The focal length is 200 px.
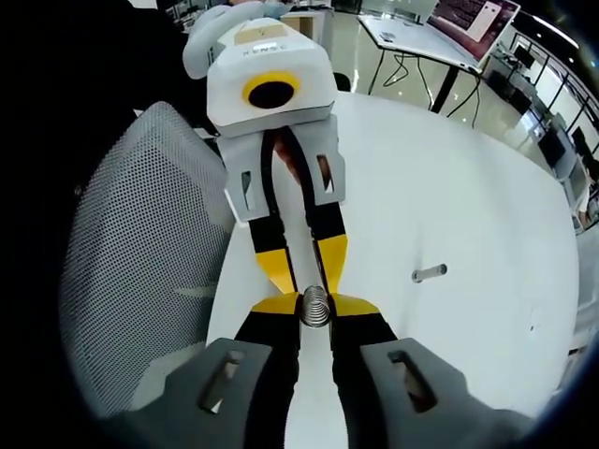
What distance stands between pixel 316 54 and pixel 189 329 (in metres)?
0.304

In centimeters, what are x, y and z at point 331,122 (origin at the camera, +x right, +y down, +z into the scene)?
(1.7, -6.4, 12.4)

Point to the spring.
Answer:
(316,307)

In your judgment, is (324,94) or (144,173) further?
(144,173)

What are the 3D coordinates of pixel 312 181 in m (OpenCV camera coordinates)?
(0.003, -0.023, 0.131)

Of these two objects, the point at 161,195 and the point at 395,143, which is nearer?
the point at 161,195

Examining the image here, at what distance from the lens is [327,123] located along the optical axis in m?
0.124

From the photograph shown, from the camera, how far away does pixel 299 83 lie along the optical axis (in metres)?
0.079

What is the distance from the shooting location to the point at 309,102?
94 millimetres

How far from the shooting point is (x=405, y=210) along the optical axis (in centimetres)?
26.7

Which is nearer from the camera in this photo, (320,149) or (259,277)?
(320,149)

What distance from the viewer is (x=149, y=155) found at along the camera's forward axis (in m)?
0.146

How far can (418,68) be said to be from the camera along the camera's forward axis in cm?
59.7

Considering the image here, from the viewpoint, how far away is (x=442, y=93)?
49.2 cm

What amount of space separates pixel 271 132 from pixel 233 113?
0.043 metres

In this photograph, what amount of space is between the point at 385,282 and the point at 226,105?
0.239 m

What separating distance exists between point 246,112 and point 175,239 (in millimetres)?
176

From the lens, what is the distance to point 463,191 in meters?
0.282
